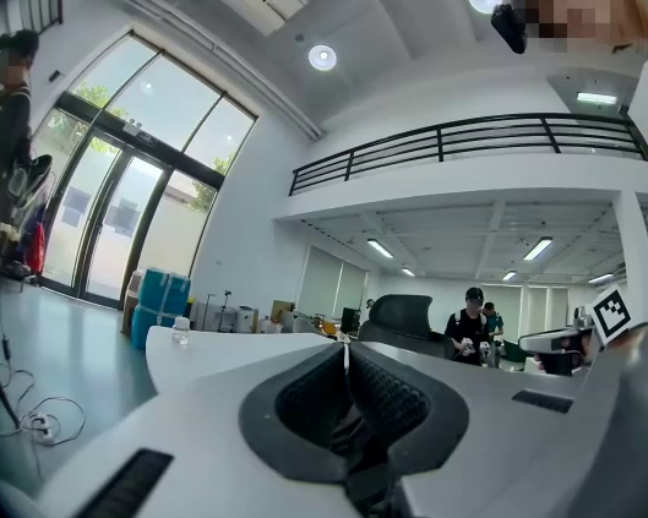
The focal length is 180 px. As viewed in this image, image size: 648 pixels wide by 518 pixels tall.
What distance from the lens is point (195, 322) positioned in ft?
8.645

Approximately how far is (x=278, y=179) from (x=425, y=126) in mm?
3024

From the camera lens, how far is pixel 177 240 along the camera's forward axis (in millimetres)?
2727

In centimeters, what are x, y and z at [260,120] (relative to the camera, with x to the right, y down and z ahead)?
(-144.5, -298.4, 338.4)

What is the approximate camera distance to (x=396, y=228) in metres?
3.441

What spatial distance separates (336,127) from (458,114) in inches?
107.19

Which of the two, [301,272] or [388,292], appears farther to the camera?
[388,292]

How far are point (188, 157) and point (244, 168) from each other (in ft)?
3.477

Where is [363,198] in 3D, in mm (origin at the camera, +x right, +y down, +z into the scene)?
(514, -802, 2346)

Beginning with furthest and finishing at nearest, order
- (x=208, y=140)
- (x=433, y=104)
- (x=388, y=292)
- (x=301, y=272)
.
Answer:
(x=388, y=292) → (x=301, y=272) → (x=208, y=140) → (x=433, y=104)

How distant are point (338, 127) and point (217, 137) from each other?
2613 millimetres

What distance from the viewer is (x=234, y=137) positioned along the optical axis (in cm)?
320.6

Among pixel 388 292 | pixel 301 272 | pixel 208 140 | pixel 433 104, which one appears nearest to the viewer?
pixel 433 104

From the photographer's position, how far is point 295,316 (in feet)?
12.202

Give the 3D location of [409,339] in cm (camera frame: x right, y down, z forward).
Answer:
(33.7, 32.8, 66.0)

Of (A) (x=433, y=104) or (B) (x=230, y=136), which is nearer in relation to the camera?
(A) (x=433, y=104)

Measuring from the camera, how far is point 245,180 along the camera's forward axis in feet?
10.935

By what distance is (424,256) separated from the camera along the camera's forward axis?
4.642 meters

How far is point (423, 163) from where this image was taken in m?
2.183

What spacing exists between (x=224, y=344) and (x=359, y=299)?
5.934 m

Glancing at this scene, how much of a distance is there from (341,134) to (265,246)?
2932mm

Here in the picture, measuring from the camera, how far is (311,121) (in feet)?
12.249

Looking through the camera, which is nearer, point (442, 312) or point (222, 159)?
point (222, 159)
